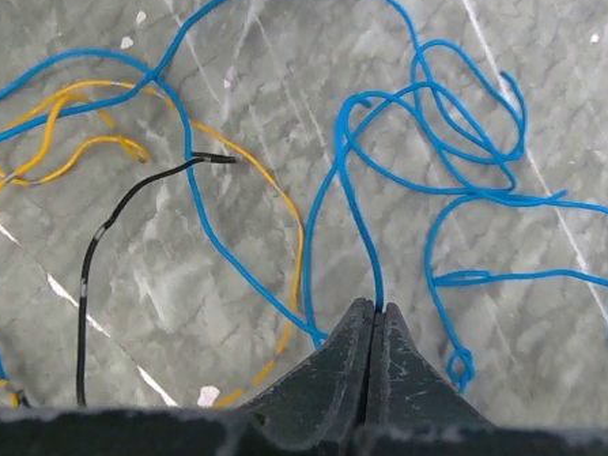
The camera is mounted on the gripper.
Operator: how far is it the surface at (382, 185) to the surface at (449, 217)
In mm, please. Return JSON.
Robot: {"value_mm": 27}
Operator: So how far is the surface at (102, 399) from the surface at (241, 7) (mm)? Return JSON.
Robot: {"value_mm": 140}
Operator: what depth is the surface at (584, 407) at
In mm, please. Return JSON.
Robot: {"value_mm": 196}
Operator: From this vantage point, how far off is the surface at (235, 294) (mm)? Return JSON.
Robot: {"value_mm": 198}
